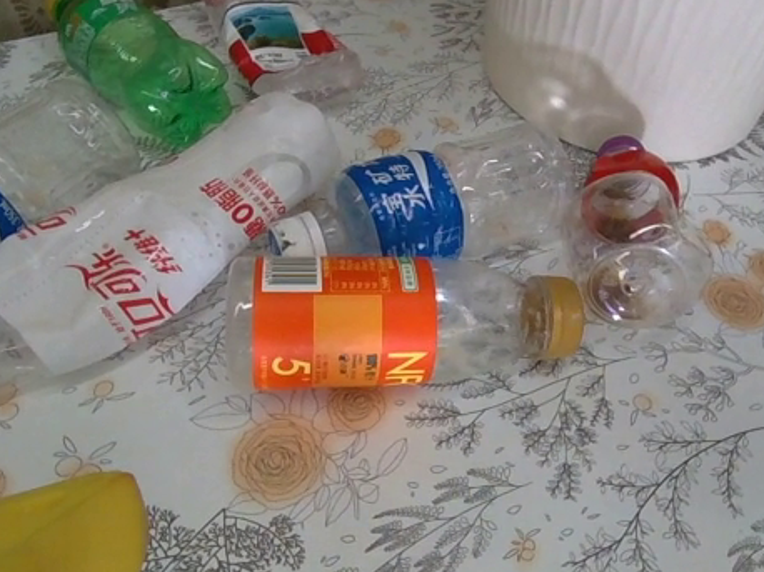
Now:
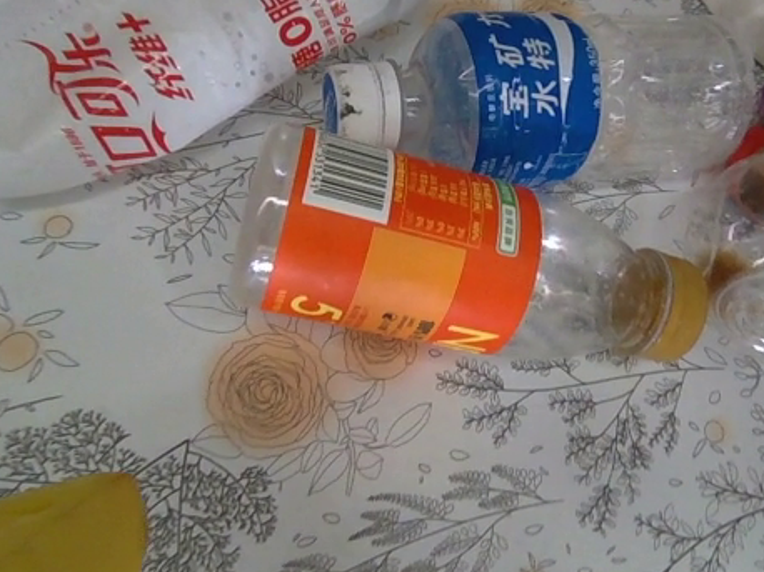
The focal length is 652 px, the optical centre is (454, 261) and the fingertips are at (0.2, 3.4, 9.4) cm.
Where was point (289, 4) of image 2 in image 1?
[234, 198]
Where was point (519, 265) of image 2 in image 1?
[422, 296]
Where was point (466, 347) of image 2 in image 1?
[411, 376]
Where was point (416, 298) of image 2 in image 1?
[356, 337]
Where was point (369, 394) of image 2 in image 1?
[356, 443]
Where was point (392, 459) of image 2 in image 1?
[386, 484]
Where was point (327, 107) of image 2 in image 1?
[273, 248]
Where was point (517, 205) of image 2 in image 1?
[412, 262]
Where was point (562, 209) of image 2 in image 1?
[450, 262]
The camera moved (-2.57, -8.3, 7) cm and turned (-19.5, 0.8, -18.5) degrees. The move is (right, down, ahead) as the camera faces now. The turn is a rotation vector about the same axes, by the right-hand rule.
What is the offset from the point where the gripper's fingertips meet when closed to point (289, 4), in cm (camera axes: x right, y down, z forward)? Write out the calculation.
Same point in image 1: (234, 198)
Lens distortion: small
With the camera's turn undone = (234, 198) rotated by (19.5, -0.8, 18.5) degrees = (271, -121)
Disparity in y = -121 − 4 = -125 px
Pixels from centre = -121 − 261 = -382 px
Depth = (focal length × move down − pixels from centre × move ahead) ÷ disparity = (652 × (-8.3) − (-382) × 7) ÷ (-125) = (-5411.6 − (-2674)) ÷ (-125) = -2737.6 ÷ (-125) = 21.9 cm
Right of the camera = (x − centre x) × depth ÷ focal length = (289 − 454) × 21.9 ÷ 652 = -5.5 cm
Down from the camera = (y − centre y) × depth ÷ focal length = (4 − 261) × 21.9 ÷ 652 = -8.6 cm
Offset = (right, down, depth) − fingertips = (-5.5, -8.6, 21.9) − (0.2, 3.4, 9.4) = (-5.7, -12.0, 12.5) cm
Between the fingers? no
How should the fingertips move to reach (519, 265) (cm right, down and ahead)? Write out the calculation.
Same point in image 1: (422, 296)
Lens distortion: small
With the camera's turn undone = (422, 296) rotated by (19.5, -0.8, 18.5) degrees = (438, 58)
Disparity in y = 58 − 265 = -207 px
Pixels from centre = 58 − 261 = -203 px
Depth = (focal length × move down − pixels from centre × move ahead) ÷ disparity = (652 × (-8.3) − (-203) × 7) ÷ (-207) = (-5411.6 − (-1421)) ÷ (-207) = -3990.6 ÷ (-207) = 19.3 cm
Right of the camera = (x − centre x) × depth ÷ focal length = (519 − 454) × 19.3 ÷ 652 = 1.9 cm
Down from the camera = (y − centre y) × depth ÷ focal length = (265 − 261) × 19.3 ÷ 652 = 0.1 cm
Offset = (right, down, depth) − fingertips = (1.9, 0.1, 19.3) − (0.2, 3.4, 9.4) = (1.7, -3.3, 9.9) cm
Between the fingers? no
